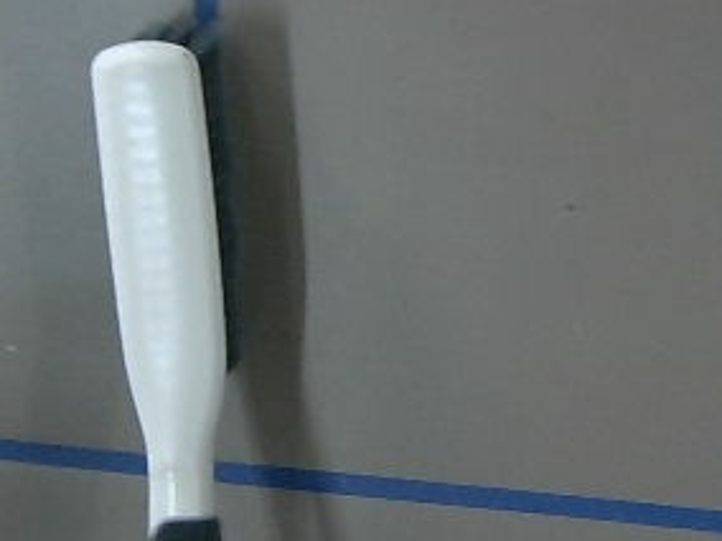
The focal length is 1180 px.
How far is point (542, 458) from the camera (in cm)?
49.1
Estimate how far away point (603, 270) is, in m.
0.476
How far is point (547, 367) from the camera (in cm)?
48.3
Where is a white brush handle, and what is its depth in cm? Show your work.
Position in the image: (148, 80)
Opposite edges: (116, 289), (220, 277)
Span in pixels = sqrt((220 - 116)^2 + (289 - 277)^2) = 105 px
Physical span ≈ 3.7 cm
Depth = focal length * physical span / span in pixels = 1180 * 3.7 / 105 = 41.6 cm
